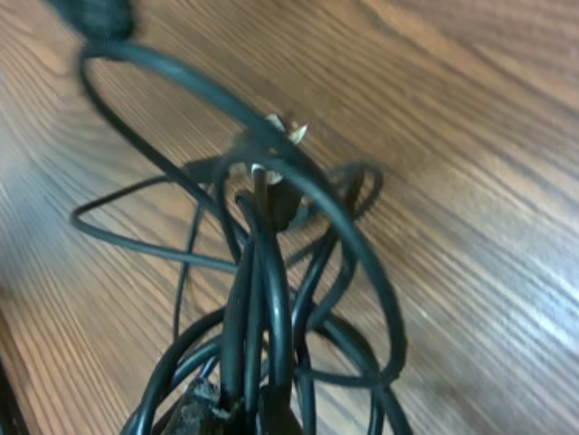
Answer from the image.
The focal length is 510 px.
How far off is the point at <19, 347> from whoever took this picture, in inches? 14.5 inches
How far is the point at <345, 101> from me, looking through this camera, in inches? 11.2 inches
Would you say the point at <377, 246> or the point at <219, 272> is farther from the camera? the point at <219, 272>
